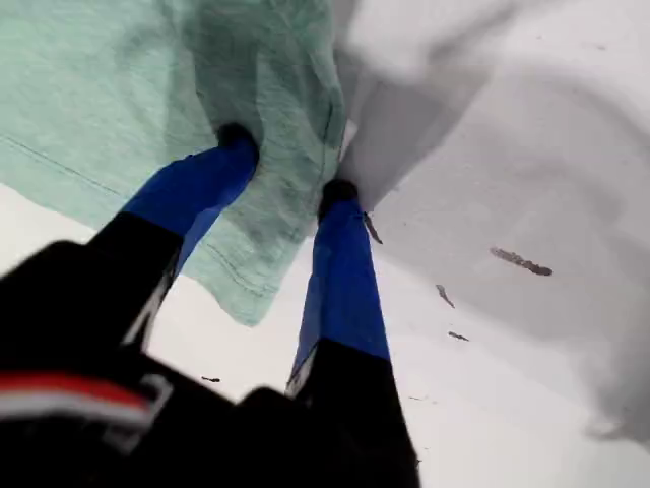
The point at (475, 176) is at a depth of 13.2 cm.
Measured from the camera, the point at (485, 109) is 12.1 cm away.
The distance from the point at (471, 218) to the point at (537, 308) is 3.7 cm.
